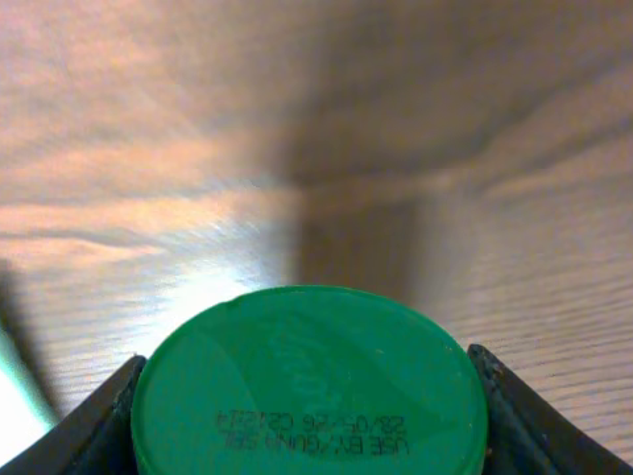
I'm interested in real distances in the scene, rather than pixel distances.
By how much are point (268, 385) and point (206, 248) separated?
0.380ft

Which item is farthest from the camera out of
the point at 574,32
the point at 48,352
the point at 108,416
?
the point at 48,352

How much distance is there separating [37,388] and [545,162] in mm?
243

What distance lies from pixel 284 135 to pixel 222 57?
40 millimetres

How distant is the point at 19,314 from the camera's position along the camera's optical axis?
0.19 metres

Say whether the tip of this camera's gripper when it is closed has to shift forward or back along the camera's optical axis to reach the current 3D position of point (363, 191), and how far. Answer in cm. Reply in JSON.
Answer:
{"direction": "forward", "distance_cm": 8.2}

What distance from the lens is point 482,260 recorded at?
0.18m

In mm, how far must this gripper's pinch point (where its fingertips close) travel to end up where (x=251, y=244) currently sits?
94

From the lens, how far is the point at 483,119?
0.562 ft

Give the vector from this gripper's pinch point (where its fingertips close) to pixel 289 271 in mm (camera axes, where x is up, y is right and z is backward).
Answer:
(20, -7, -87)

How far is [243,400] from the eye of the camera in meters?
0.07

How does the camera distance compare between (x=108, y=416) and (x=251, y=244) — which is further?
(x=251, y=244)

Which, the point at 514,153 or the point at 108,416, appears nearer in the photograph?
the point at 108,416

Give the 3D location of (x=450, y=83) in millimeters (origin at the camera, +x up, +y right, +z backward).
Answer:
(61, 53, -170)

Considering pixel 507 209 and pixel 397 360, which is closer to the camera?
pixel 397 360

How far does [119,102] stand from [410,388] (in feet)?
0.54

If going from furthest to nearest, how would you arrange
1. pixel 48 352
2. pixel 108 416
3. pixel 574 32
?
pixel 48 352 > pixel 574 32 > pixel 108 416

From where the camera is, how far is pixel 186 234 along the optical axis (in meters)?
0.18

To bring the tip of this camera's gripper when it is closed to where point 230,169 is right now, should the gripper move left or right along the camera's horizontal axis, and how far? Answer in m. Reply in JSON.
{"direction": "left", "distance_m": 0.032}

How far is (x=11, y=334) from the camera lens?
0.623 feet

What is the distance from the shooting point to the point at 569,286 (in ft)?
0.59

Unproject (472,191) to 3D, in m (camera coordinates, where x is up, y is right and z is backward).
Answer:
(0.018, 0.063, -0.175)

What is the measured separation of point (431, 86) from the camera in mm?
170

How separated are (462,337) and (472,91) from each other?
10.0 cm

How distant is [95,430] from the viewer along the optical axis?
6.4 centimetres

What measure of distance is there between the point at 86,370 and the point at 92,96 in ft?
0.40

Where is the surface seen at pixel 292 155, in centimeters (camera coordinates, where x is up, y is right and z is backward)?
(3.4, -1.0, -17.5)
